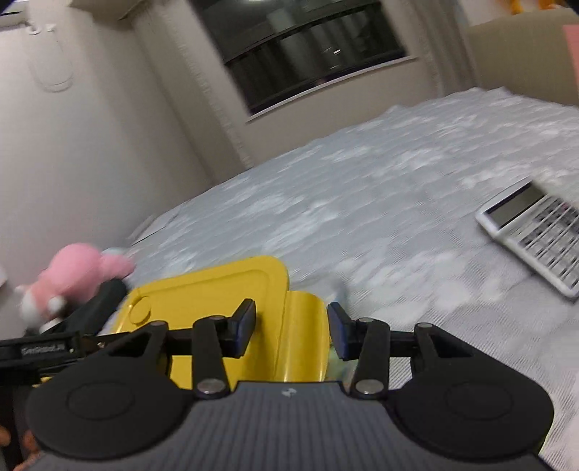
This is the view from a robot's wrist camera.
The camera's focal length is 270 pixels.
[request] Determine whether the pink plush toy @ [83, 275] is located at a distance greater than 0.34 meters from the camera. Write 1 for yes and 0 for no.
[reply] 1
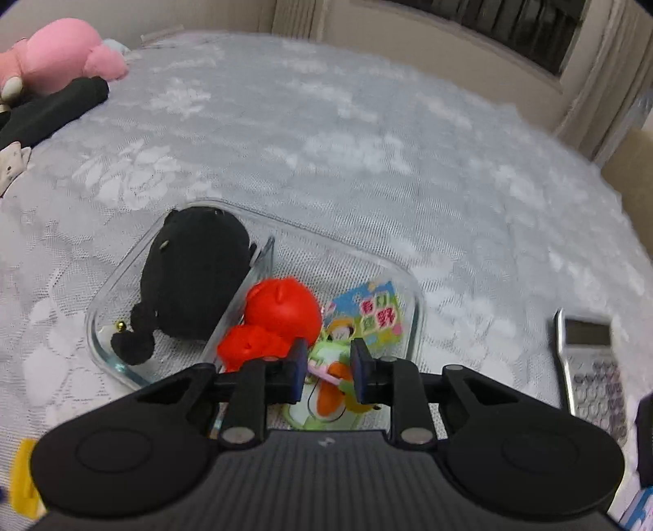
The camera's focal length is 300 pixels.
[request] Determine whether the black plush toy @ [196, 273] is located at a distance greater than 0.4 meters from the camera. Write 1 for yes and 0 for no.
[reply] 0
